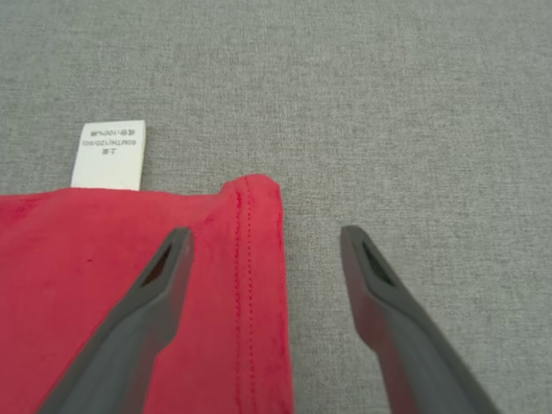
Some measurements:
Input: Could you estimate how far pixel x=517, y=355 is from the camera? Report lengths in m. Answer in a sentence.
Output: The distance from the camera to pixel x=517, y=355 is 0.149 m.
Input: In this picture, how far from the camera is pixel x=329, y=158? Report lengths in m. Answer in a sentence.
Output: The estimated depth of pixel x=329, y=158 from the camera is 0.165 m.
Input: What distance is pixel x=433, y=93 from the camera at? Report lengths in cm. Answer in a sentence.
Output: Looking through the camera, pixel x=433, y=93 is about 18.5 cm away.
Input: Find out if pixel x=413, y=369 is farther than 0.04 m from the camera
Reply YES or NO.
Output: YES.
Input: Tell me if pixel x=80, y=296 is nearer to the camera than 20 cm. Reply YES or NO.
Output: YES.
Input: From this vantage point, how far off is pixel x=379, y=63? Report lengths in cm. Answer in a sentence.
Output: The z-distance from the camera to pixel x=379, y=63 is 18.8 cm.
